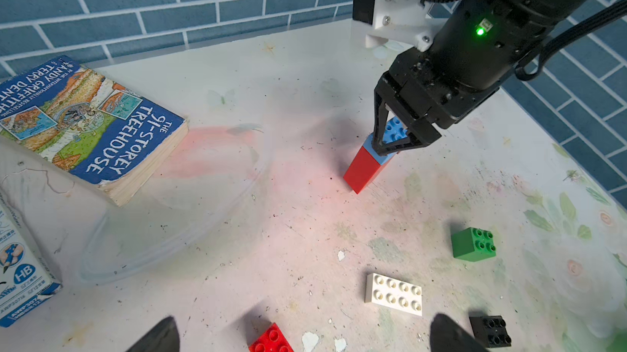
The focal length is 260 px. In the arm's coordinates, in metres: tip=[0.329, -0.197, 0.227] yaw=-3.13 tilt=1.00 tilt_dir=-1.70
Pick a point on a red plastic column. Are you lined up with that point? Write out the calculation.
Red plastic column: at (362, 170)
Where the gripper would land if it went straight down: (261, 327)
Gap right in the image: about 0.114 m
Gap up in the image: about 0.165 m
Image right, in the arm's axes = (cos(yaw), sin(yaw)) = (cos(-3.13), sin(-3.13)) = (-1.000, -0.012)
Image up, in the arm's axes = (-sin(yaw), cos(yaw)) = (0.012, -1.000)
Move = gap right * image right + gap up * image up = 0.114 * (-1.000, -0.012) + 0.165 * (0.012, -1.000) = (-0.112, -0.166) m
New position = tip + move = (0.329, -0.197) + (-0.112, -0.166) = (0.217, -0.363) m
Length of the move = sqrt((-0.112)^2 + (-0.166)^2) = 0.200 m
Lined up (within 0.02 m)? 0.200 >= 0.02, so no
